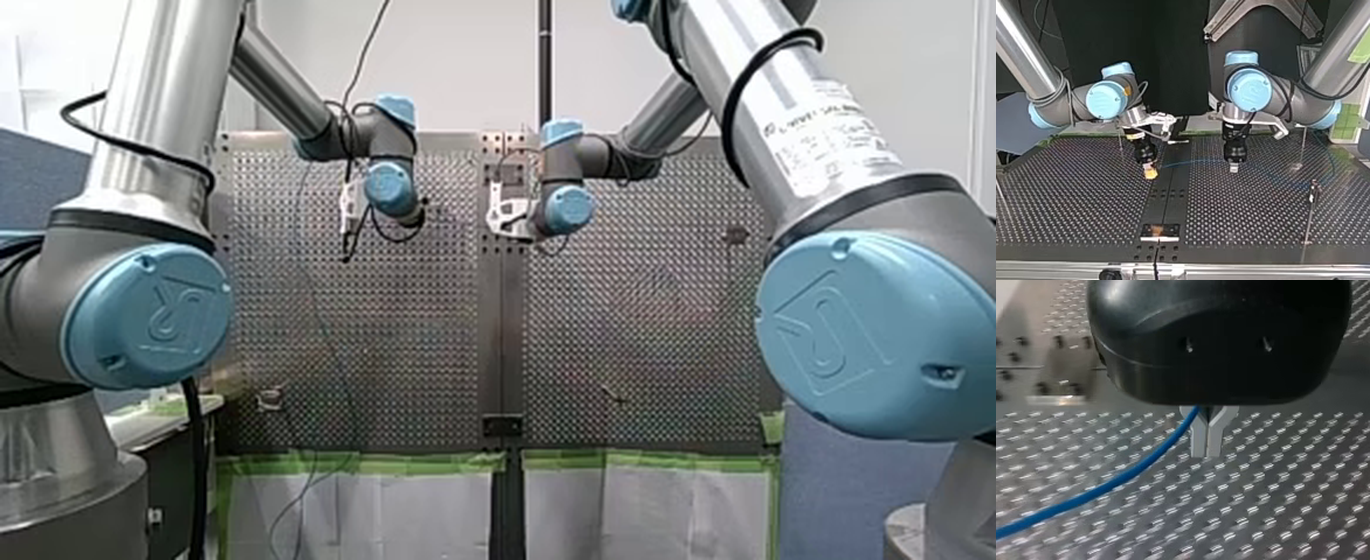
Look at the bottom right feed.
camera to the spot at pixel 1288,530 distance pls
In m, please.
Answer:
0.25 m
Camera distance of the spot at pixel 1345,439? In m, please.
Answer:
0.32 m
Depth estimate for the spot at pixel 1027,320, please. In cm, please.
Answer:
43 cm
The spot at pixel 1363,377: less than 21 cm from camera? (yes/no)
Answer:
No
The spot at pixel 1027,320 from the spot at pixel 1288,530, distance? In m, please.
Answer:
0.37 m
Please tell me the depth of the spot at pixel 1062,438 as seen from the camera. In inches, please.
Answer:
12 in
